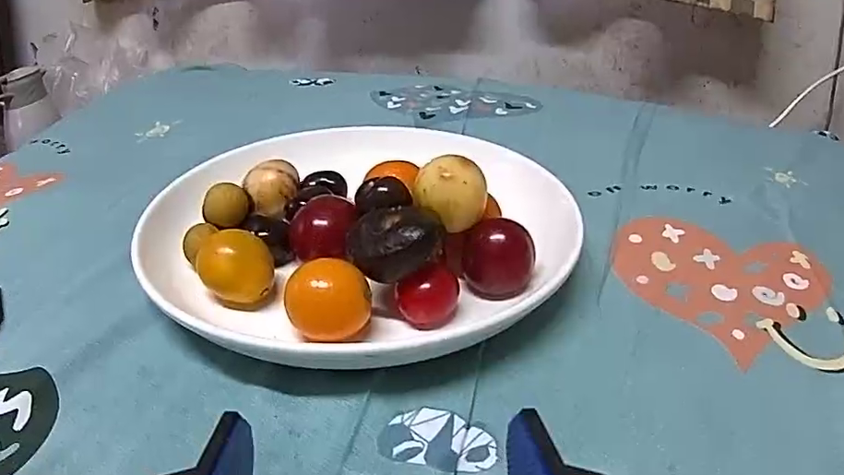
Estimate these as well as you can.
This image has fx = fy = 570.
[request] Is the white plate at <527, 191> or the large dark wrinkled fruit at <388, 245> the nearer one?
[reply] large dark wrinkled fruit
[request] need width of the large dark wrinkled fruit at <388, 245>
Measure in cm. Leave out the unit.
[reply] 4.2
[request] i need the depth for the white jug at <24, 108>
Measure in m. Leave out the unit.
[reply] 0.876
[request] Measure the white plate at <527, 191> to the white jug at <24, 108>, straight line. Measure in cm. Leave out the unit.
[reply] 96.5
